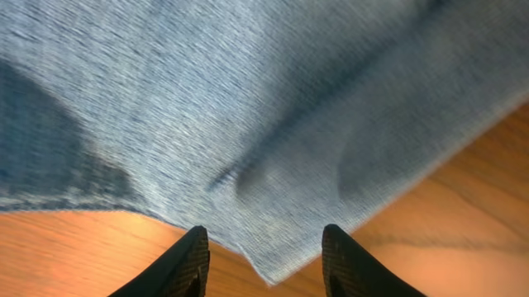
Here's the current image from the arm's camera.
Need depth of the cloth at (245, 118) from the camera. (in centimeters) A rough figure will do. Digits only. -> 11
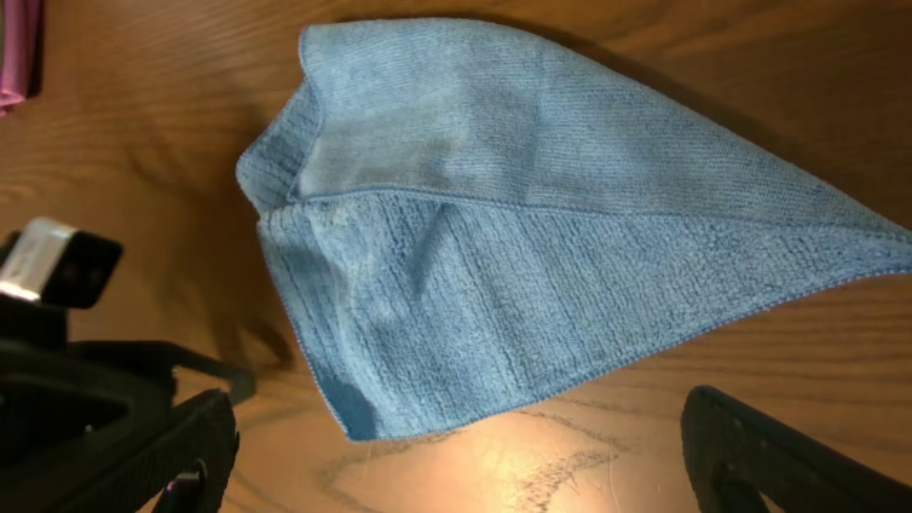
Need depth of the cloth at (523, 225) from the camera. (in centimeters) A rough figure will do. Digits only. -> 23
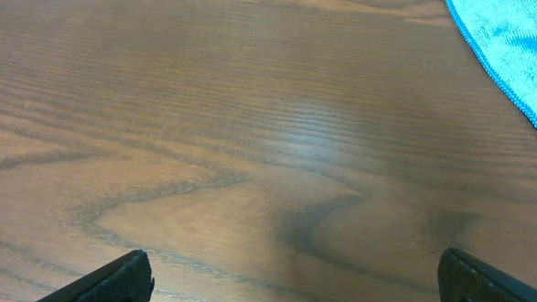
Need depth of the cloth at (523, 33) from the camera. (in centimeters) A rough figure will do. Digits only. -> 26
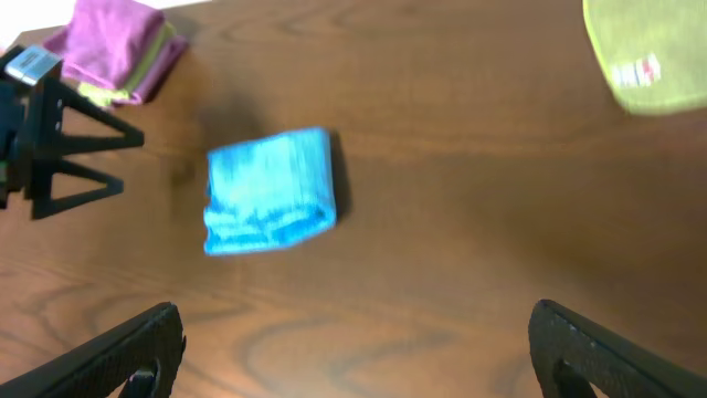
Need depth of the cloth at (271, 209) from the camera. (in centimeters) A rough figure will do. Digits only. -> 37
